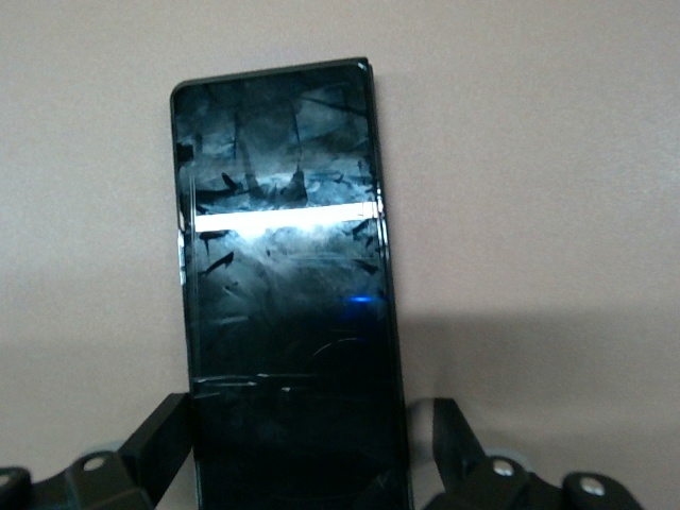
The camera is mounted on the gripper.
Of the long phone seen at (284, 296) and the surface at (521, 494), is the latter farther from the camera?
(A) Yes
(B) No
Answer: B
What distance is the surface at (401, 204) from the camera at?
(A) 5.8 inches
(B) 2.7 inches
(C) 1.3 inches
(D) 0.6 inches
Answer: A
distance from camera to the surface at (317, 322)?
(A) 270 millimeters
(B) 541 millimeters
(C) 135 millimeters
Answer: C
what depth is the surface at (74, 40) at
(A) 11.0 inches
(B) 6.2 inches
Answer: B
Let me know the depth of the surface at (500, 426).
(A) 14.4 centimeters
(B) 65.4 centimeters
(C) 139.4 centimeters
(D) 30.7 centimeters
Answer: A
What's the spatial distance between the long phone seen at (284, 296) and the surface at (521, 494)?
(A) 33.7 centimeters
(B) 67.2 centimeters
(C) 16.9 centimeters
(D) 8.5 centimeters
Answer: D
